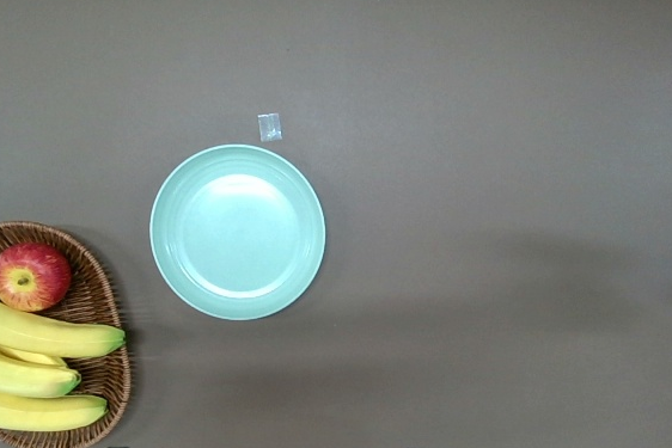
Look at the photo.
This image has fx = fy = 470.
<question>If the gripper ignored the item closer to the image's bottom edge, which of the small pale scrap at pixel 269,128 or the red apple at pixel 30,271 would it pick?</question>
<answer>The small pale scrap</answer>
<question>Would turning the camera to the left make the red apple at pixel 30,271 drift toward the edge of the frame?</question>
<answer>No</answer>
<question>To move the wicker basket at pixel 89,301 toward the frame edge it is already nearest, should the wrist yaw right or left?</question>
<answer>Right</answer>
<question>Hooking the red apple at pixel 30,271 and towing it leftward across the picture would take it which way, away from the centre or toward the centre?</question>
<answer>Away from the centre</answer>
